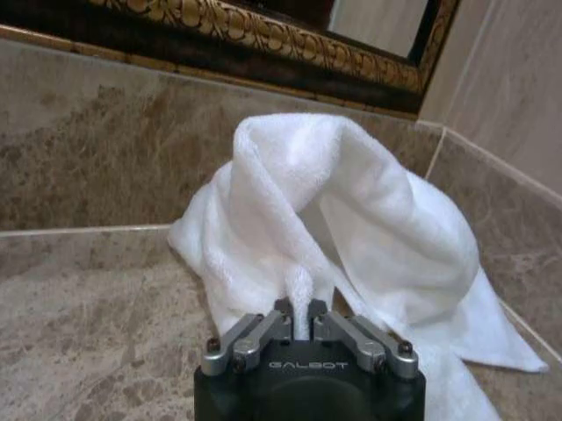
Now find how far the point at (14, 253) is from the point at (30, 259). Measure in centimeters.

Straight line: 1.0 cm.

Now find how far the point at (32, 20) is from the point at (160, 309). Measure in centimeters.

Straight line: 15.2 cm.

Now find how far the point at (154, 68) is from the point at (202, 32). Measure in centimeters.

Straight line: 3.9 cm.

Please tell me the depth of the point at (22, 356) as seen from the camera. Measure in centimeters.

It's 15.3 cm away.

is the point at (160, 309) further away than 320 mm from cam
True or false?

False

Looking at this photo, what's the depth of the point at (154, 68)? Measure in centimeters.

20.5 cm, roughly.

